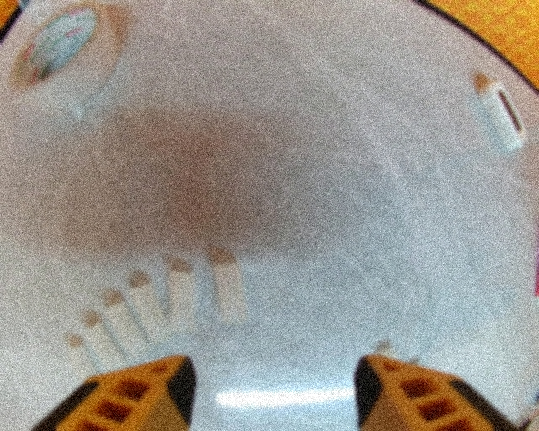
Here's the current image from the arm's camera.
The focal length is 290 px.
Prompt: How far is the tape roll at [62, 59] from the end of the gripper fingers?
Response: About 11 inches.

